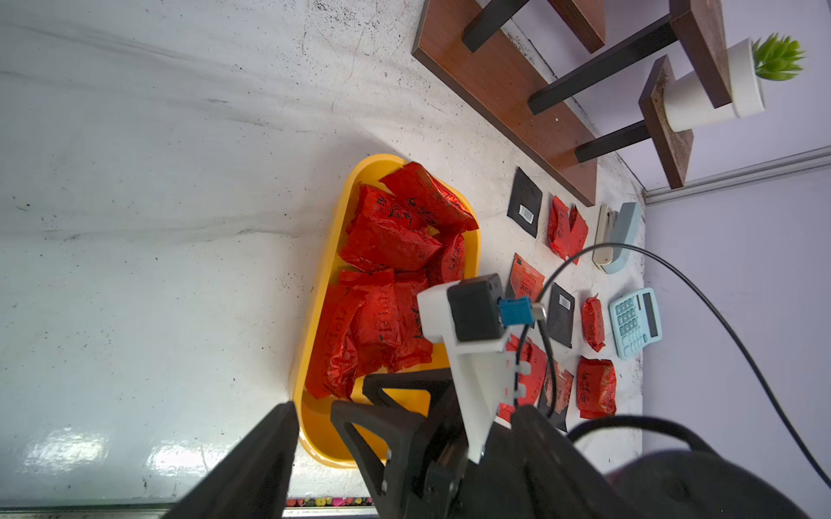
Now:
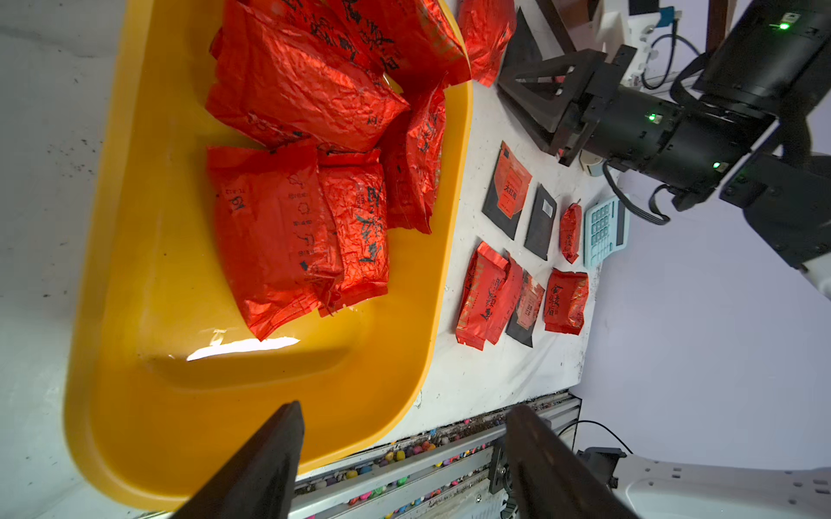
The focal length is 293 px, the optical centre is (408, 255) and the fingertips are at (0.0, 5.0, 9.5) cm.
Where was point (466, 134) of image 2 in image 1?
[478, 256]
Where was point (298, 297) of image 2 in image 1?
[374, 359]
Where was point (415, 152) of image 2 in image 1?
[446, 270]
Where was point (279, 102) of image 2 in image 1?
[374, 251]
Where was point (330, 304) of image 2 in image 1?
[393, 365]
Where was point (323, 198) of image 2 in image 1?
[395, 299]
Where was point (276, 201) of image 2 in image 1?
[371, 301]
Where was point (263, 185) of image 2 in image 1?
[365, 292]
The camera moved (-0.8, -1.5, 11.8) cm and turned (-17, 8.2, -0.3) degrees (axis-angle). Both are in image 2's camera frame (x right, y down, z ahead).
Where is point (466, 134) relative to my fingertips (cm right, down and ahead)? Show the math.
In image 1: (478, 256)
Lens distortion: small, but non-square pixels can throw off triangulation
Depth ≈ 19.5 cm
Right of the camera ≈ 3.9 cm
Down from the camera ≈ -7.6 cm
Offset = (right, down, depth) - fingertips = (3.9, -7.6, 19.5) - (0.0, 5.0, 9.5) = (3.9, -12.6, 10.0) cm
Between the fingers? no
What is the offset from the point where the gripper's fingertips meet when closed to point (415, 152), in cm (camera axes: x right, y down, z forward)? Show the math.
In image 1: (446, 270)
Lens distortion: small, but non-square pixels can throw off triangulation
Depth ≈ 18.6 cm
Right of the camera ≈ 0.4 cm
Down from the camera ≈ -6.2 cm
Offset = (right, down, depth) - fingertips = (0.4, -6.2, 18.6) - (0.0, 5.0, 9.5) = (0.4, -11.2, 9.1) cm
Between the fingers? no
